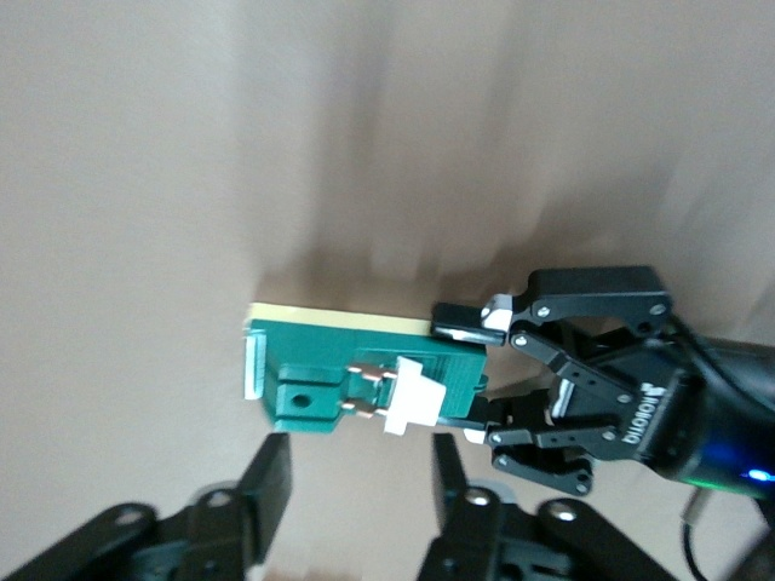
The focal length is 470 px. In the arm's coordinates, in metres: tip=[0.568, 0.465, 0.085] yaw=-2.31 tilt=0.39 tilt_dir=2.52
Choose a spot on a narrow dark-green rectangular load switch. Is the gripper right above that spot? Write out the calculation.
Narrow dark-green rectangular load switch: pixel (319, 366)
Spot straight below the gripper: (358, 359)
Gap right in the image ≈ -0.017 m
Gap up in the image ≈ 0.004 m
Image right, in the arm's axes = (cos(yaw), sin(yaw)) = (cos(-2.31), sin(-2.31)) = (-0.674, -0.739)
Image up, in the arm's axes = (-sin(yaw), cos(yaw)) = (0.739, -0.674)
Move = gap right × image right + gap up × image up = -0.017 × (-0.674, -0.739) + 0.004 × (0.739, -0.674) = (0.014, 0.010) m
Target = tip + move = (0.568, 0.465) + (0.014, 0.010) = (0.582, 0.475) m
Distance to move = √(0.014² + 0.010²) = 0.017 m
Lined up (within 0.02 m)? 0.017 < 0.02, so yes
